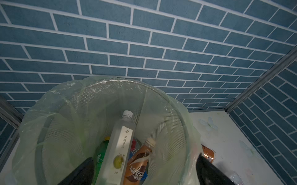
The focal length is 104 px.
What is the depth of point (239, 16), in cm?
32.9
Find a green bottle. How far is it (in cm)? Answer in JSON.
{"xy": [101, 155], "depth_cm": 36.6}
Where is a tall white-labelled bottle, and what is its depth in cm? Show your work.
Location: (120, 149)
Edge pixels: (106, 148), (128, 154)
Span in pixels = √((128 − 106)² + (154 − 148)²) = 23 px
True span ≈ 5.2 cm
Distance = focal length × true span ÷ span in pixels = 104 × 5.2 ÷ 23 = 23.5 cm
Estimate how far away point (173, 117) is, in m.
0.255
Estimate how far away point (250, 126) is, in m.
0.664
